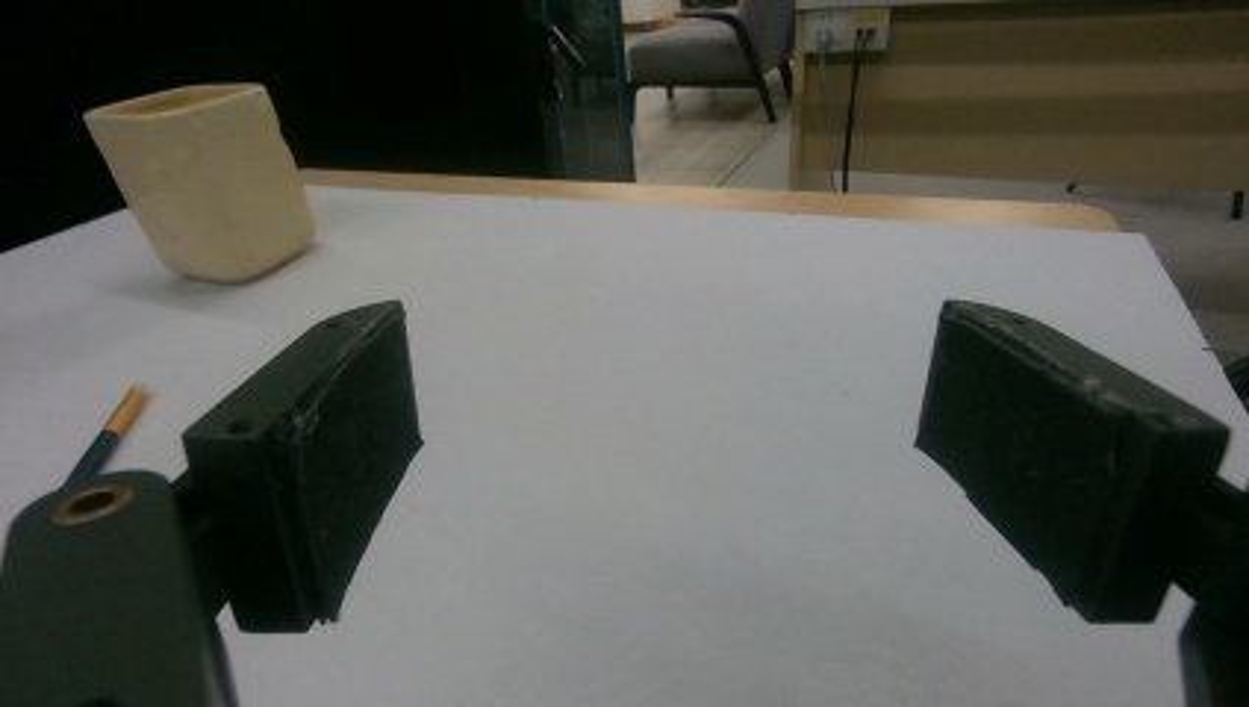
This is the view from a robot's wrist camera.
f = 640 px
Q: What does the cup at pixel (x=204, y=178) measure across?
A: 10.6 centimeters
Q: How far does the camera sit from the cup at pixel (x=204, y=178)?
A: 38.3 centimeters
